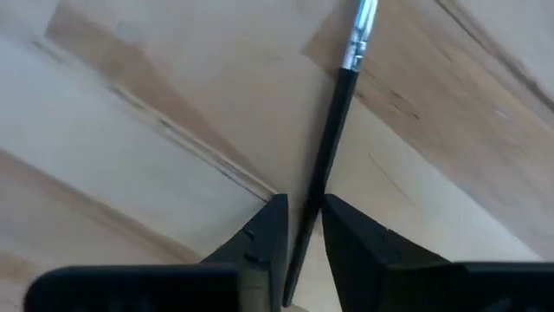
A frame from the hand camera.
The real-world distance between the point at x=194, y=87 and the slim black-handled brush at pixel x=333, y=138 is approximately 46 millimetres.
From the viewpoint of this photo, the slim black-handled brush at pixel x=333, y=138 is 91 millimetres away.
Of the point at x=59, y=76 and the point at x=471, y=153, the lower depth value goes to the point at x=59, y=76.
